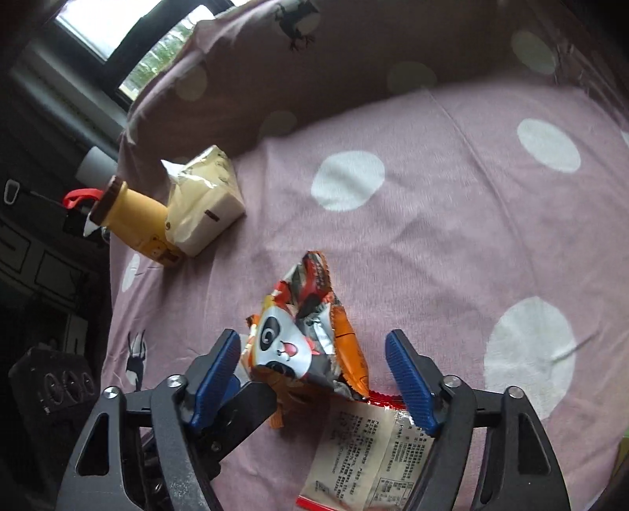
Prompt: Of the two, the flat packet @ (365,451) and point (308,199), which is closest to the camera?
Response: The flat packet @ (365,451)

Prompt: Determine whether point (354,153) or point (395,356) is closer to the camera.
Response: Point (395,356)

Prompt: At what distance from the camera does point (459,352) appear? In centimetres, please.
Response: Approximately 10.9 cm

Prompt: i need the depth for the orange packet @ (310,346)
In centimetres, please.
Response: Approximately 9.8 cm

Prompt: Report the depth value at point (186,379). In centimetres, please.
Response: Approximately 7.3 cm

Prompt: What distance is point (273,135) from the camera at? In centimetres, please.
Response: Approximately 28.7 cm

